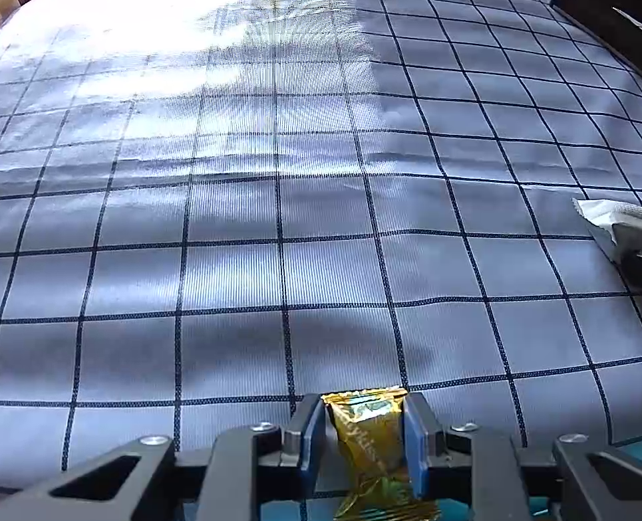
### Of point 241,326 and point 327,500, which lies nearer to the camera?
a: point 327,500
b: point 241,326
a

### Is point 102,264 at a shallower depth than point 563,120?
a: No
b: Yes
b

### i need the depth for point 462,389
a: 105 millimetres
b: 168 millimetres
b

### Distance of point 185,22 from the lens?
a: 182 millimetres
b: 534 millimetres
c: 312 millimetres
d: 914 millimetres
c

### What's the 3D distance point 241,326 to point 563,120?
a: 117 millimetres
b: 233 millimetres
b

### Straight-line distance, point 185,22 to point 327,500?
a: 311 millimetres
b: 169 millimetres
a

